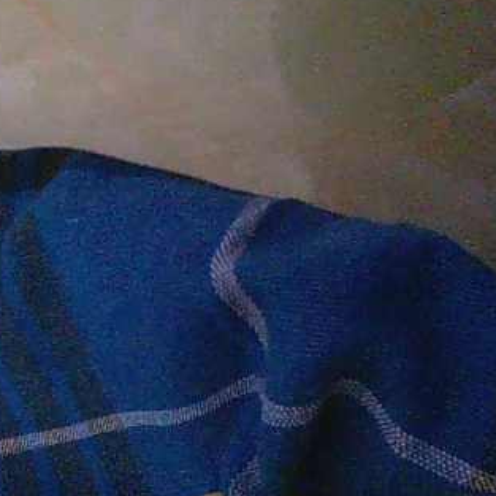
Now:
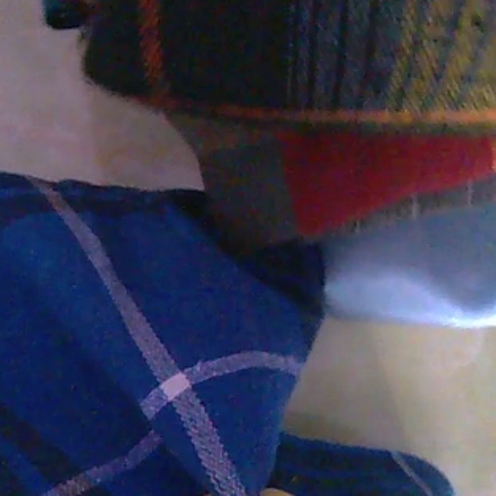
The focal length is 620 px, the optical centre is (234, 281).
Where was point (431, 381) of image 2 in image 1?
out of view
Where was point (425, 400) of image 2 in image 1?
out of view
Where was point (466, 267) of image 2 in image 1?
out of view
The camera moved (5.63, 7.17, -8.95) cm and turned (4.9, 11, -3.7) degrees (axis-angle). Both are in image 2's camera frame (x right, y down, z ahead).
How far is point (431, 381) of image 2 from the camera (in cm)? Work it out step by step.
Same point in image 1: out of view, so can't triangulate
Depth by eye ~ 22.1 cm
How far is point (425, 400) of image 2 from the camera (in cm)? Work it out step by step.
Same point in image 1: out of view, so can't triangulate
Depth by eye ~ 22.0 cm
